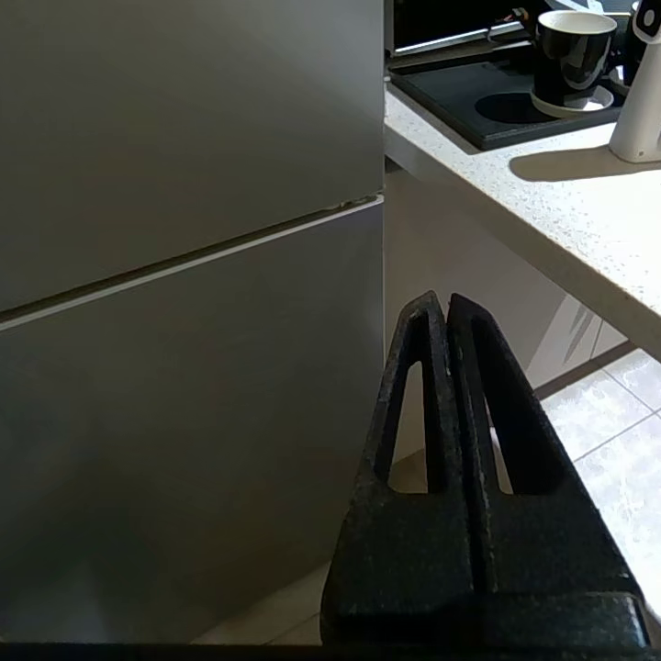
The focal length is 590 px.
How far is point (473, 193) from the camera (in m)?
0.636
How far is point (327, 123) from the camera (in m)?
0.615
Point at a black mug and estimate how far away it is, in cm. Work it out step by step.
Location: (573, 33)
Edge pixels: (536, 59), (606, 62)
Size in the image = √((606 − 536)² + (62 − 59)²) = 70 px
Real size ≈ 8.3 cm
Depth = focal length × real size ÷ size in the image = 590 × 8.3 ÷ 70 = 70.0 cm
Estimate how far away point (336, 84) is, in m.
0.594
